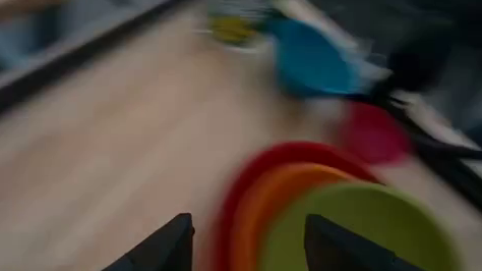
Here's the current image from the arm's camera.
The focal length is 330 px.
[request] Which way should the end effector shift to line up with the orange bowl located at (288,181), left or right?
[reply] Right!
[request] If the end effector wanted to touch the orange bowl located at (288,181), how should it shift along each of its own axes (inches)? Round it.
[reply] Move the gripper 2 in to the right, 3 in down and 9 in forward.
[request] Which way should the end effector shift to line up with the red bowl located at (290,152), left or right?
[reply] Right!
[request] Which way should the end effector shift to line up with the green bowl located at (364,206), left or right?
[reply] Right!
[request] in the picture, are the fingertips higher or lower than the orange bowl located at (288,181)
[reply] In the picture, the fingertips appear lower than the orange bowl located at (288,181).
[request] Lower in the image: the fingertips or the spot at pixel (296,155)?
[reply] In the image, the fingertips appear lower than the spot at pixel (296,155).
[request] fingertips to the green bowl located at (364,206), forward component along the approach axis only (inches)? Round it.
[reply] Still 8 in.
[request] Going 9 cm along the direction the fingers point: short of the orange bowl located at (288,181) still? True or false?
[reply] true
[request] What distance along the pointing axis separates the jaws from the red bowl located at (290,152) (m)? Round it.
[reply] Something like 0.24 m.
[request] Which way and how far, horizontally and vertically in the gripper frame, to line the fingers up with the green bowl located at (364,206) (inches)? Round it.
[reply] Aligning the claw with the green bowl located at (364,206) in the end effector's frame takes 5 in to the right and 4 in down.
